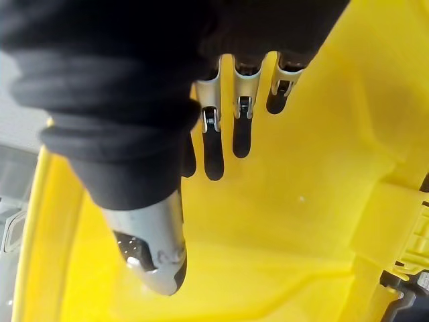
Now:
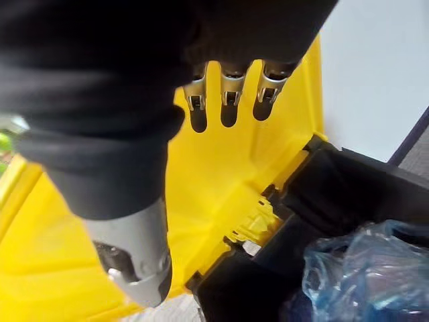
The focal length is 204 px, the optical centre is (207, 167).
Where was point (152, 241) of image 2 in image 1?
on the gripper
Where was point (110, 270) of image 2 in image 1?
on the gripper
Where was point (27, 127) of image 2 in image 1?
on the gripper
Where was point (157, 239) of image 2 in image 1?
on the gripper
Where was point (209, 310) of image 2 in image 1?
out of view
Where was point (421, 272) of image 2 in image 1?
out of view
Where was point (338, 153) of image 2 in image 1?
out of view
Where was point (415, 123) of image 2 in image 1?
out of view
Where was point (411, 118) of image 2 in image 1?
out of view
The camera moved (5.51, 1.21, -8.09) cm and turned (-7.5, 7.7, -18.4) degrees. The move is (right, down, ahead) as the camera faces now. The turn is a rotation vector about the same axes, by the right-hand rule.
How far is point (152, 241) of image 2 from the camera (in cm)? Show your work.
Same point in image 1: it moves with the camera, so can't triangulate
Estimated depth: about 6.1 cm
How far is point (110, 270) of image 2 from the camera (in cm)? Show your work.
Same point in image 1: it moves with the camera, so can't triangulate
Estimated depth: about 6.0 cm
